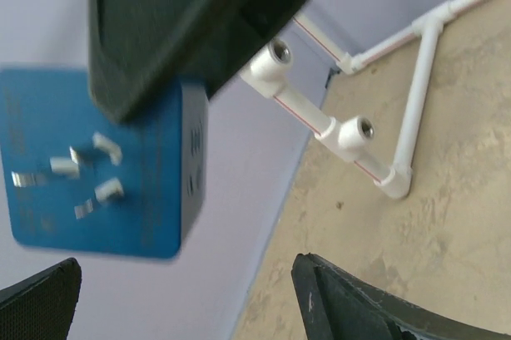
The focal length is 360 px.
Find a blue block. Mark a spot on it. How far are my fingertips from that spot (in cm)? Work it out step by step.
Where the fingertips would meet: at (192, 261), depth ≈ 14.8 cm
Blue block: at (51, 120), depth ≈ 10.7 cm
Ahead = object depth − fingertip depth = 10.7 − 14.8 = -4.1 cm
Right of the fingertips ≈ -4.0 cm
Down from the fingertips ≈ -4.9 cm
Total distance = √(ahead² + right² + down²) = √((-4.1)² + (-4.0)² + (-4.9)²) = 7.5 cm
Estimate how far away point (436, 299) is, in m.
0.411
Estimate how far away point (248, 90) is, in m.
0.811
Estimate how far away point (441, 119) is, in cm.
54.0
